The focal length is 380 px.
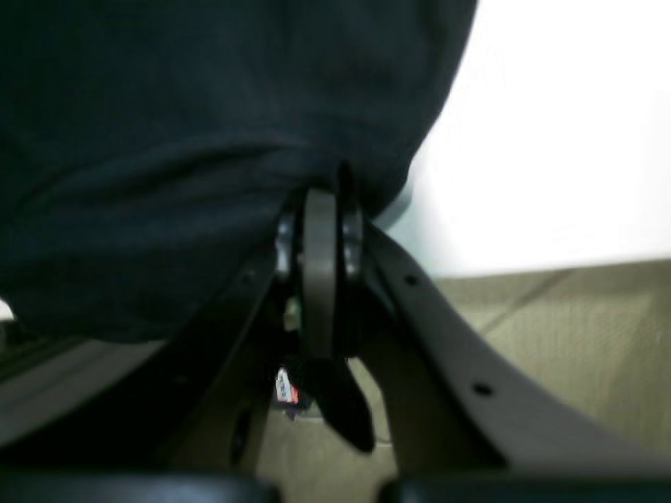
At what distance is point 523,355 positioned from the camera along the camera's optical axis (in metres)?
0.84

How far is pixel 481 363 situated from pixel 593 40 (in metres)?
0.14

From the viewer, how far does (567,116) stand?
0.485ft

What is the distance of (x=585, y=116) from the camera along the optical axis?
0.482ft

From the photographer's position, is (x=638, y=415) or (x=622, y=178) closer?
(x=622, y=178)

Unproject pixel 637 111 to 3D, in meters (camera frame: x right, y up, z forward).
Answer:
(0.113, 0.052, 0.144)

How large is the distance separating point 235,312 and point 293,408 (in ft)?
2.84

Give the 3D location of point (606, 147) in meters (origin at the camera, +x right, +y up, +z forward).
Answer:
(0.104, 0.040, 0.148)

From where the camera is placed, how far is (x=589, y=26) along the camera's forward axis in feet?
0.46

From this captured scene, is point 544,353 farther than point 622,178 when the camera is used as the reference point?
Yes

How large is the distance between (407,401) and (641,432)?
1.07 meters

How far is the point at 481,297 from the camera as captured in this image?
0.83 m

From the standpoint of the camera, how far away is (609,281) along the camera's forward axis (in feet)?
2.58

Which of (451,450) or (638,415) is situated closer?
(451,450)

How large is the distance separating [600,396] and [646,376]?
0.320ft

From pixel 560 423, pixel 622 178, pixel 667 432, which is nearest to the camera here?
pixel 560 423

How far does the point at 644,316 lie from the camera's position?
79.1cm

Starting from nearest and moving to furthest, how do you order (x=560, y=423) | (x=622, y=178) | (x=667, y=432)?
(x=560, y=423) → (x=622, y=178) → (x=667, y=432)

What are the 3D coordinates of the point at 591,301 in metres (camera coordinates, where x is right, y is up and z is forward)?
(0.530, -0.104, 0.800)

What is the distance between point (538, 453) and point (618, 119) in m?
0.15

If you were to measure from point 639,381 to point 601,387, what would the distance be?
76mm

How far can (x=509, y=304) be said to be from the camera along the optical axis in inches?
32.52

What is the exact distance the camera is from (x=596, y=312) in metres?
0.80
